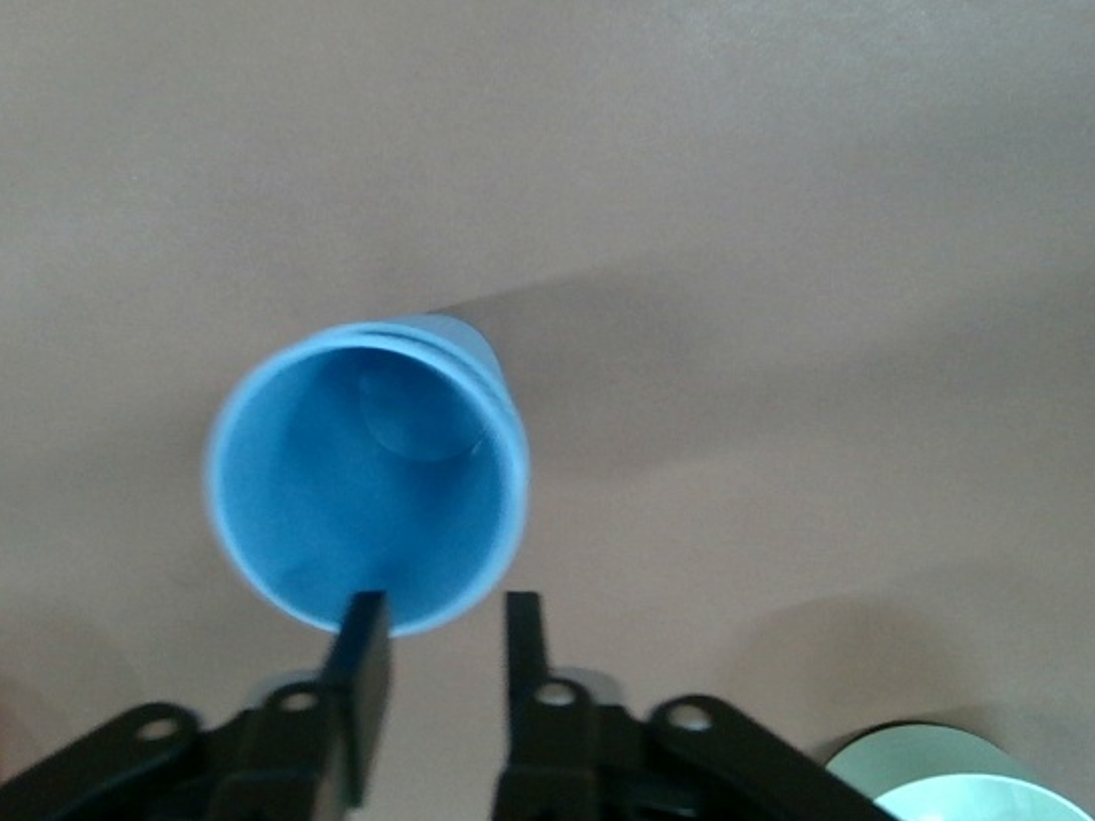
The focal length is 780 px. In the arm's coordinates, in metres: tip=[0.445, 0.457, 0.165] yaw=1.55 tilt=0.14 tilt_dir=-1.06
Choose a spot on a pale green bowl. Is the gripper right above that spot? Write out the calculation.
Pale green bowl: at (947, 787)
Spot straight below the gripper: (474, 542)
Gap right in the picture ≈ 0.174 m
Gap up in the picture ≈ -0.138 m
Picture right, in the arm's axes = (cos(yaw), sin(yaw)) = (cos(1.55), sin(1.55)) = (0.021, 1.000)
Picture up, in the arm's axes = (-sin(yaw), cos(yaw)) = (-1.000, 0.021)
Move = gap right × picture right + gap up × picture up = 0.174 × (0.021, 1.000) + (-0.138) × (-1.000, 0.021) = (0.142, 0.171) m
Goal = tip + move = (0.445, 0.457) + (0.142, 0.171) = (0.587, 0.628) m
Distance to move = √(0.142² + 0.171²) = 0.222 m
Lined up (within 0.02 m)? 0.222 ≥ 0.02, so no
